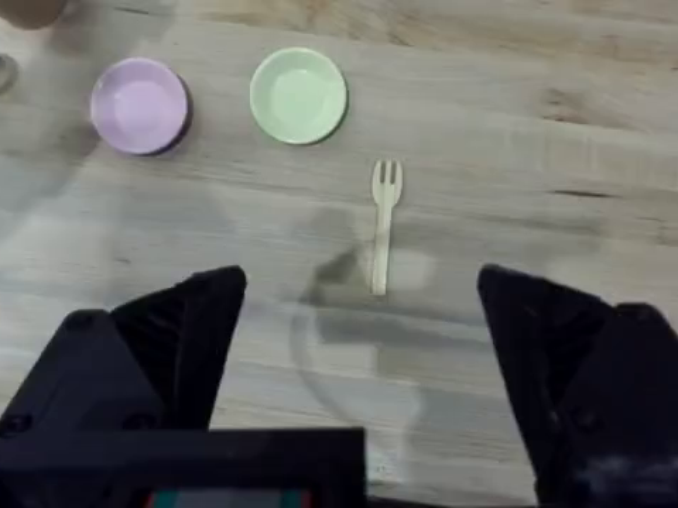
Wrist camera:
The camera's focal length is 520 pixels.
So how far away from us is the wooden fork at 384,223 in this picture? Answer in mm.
428 millimetres
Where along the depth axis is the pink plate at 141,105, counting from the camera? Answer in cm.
43.4 centimetres
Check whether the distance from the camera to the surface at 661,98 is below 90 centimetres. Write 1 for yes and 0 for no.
1
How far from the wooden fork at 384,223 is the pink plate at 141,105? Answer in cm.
22.5 centimetres
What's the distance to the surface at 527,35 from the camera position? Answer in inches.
16.7 inches
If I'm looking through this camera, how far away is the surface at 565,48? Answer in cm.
42.2 centimetres
